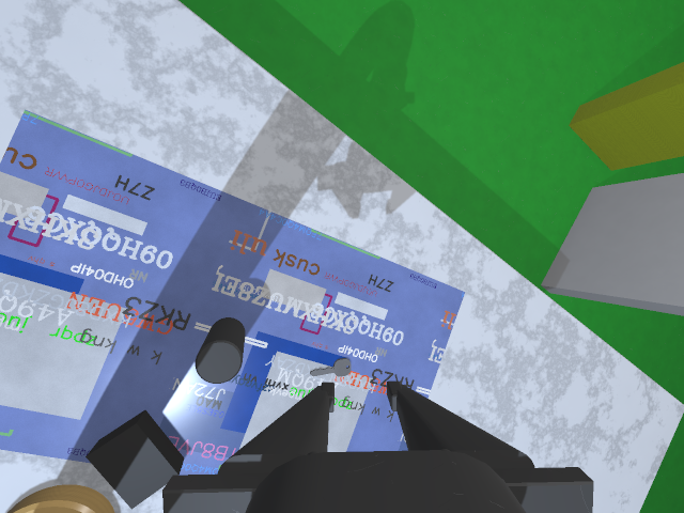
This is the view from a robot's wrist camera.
- Depth to the cylinder @ 221,352, please. No need to be exact. Write numbers in words.
- Twenty-three centimetres
- Does the spot at 528,379 or the key @ 336,369 sit farther from the camera?
- The spot at 528,379
- Determine whether the spot at 426,368 is positioned farther from the camera than the block @ 136,459. Return a boolean.
- True
- Range to the spot at 291,67? No need to be exact. Write numbers in words.
- Ninety-eight centimetres
- Judging from the image, how far is the cylinder @ 221,352 from the key @ 336,369? No need to be exact. Write numbers in words.
- Fourteen centimetres
- how much further is the spot at 487,67 than the spot at 654,420 from the cam
No need to be exact. Write numbers in words.
- Seventy centimetres
- Can you see whether the spot at 531,320 or the spot at 630,465 is farther from the camera?
- The spot at 630,465
- For the log: distance between the spot at 426,368 and the block @ 136,459? No need to be exact. Write numbers in words.
- Thirty centimetres
